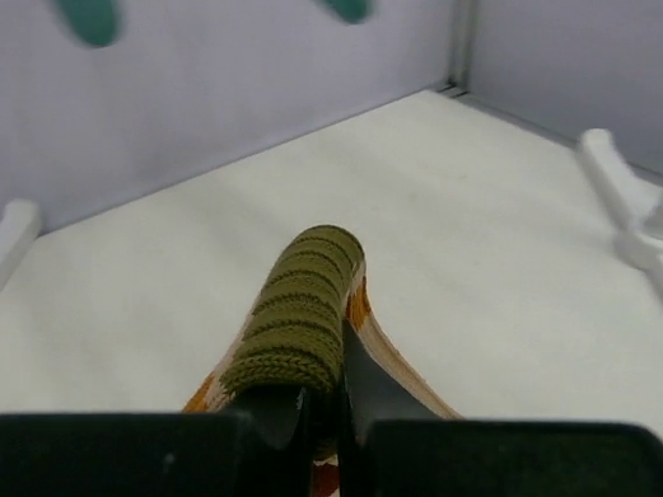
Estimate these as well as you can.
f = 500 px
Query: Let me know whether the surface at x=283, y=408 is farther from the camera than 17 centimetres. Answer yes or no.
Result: No.
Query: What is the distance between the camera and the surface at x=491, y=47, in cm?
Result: 73.8 centimetres.
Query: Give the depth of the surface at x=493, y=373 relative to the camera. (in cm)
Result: 34.7 centimetres from the camera.
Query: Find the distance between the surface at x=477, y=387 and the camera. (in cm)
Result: I'd say 33.8 centimetres.
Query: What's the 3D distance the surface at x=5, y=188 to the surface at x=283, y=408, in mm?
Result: 531 millimetres
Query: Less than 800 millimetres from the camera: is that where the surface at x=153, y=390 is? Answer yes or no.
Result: Yes.
